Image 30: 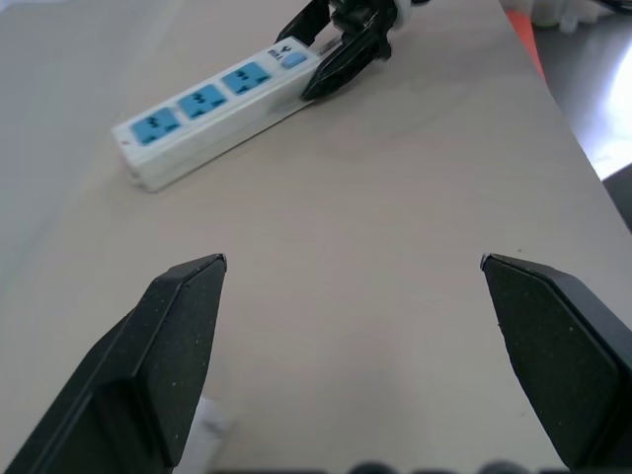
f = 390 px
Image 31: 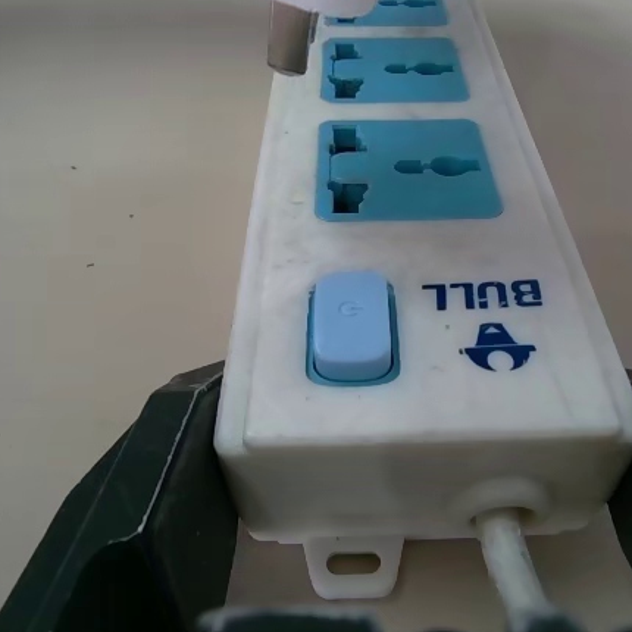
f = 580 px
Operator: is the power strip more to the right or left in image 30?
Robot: Left
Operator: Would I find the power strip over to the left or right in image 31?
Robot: Right
